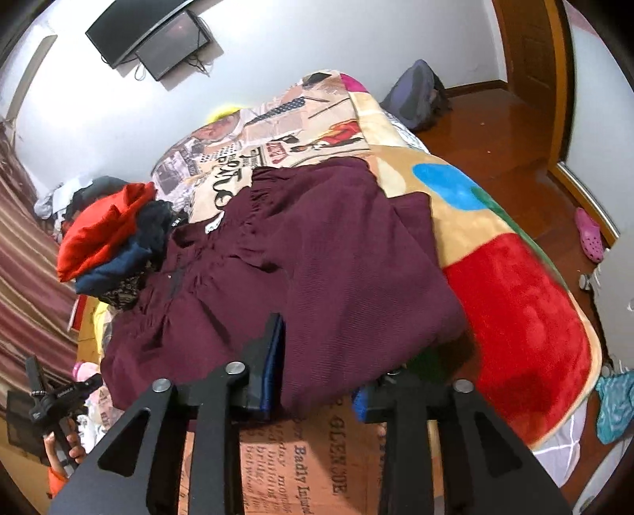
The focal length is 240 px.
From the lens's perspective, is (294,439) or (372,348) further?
(294,439)

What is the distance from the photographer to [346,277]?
97 mm

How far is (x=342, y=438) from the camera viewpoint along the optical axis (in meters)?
0.117

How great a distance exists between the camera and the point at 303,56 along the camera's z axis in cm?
103.8

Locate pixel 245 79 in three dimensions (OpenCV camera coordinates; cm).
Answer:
(-37.6, -107.5, 110.0)

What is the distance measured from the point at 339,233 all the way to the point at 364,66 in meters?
1.594

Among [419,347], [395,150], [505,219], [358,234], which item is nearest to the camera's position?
[419,347]

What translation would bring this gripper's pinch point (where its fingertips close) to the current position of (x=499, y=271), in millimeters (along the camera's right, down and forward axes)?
(147, -30, 20)

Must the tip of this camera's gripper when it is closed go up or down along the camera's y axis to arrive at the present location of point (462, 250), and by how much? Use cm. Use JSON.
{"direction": "up", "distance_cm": 4.8}

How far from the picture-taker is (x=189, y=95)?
42.64 inches

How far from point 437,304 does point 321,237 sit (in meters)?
0.061

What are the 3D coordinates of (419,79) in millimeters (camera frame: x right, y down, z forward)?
(598, -1001, 947)

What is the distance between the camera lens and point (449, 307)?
90 millimetres

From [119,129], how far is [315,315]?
185.4 centimetres

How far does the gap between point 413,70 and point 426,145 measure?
18.43 inches

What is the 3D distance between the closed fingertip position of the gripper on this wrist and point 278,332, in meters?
0.039

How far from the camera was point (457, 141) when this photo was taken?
3.305 ft

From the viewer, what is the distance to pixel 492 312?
0.134 metres

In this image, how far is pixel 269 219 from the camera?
0.195 meters

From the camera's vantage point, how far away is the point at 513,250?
0.155 m

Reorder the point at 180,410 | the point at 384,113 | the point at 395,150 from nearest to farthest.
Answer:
1. the point at 180,410
2. the point at 395,150
3. the point at 384,113

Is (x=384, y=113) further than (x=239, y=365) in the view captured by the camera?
Yes

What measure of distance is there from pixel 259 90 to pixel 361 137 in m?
1.134

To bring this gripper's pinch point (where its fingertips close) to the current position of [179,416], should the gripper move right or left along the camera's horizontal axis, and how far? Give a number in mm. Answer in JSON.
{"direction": "left", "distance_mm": 43}

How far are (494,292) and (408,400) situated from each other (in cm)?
13.6

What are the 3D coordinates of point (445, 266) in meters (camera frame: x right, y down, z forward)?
(0.111, 0.002, 0.177)

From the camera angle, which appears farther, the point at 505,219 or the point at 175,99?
the point at 175,99
